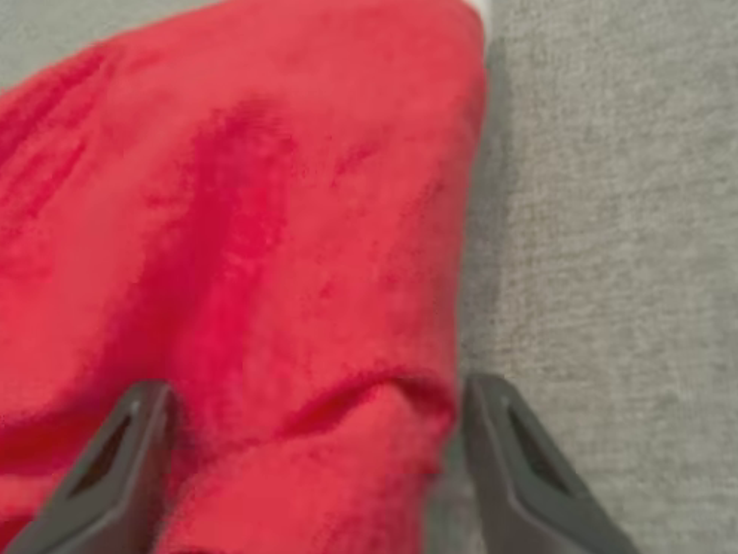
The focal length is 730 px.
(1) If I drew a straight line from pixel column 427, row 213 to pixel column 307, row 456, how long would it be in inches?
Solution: 1.4 inches
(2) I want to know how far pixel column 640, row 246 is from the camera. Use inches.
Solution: 4.3 inches
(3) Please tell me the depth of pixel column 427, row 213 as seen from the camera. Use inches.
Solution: 3.9 inches
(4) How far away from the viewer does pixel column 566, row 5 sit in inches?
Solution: 5.8 inches
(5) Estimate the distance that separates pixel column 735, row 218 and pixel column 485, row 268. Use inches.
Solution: 1.3 inches
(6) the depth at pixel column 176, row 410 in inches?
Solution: 4.0 inches
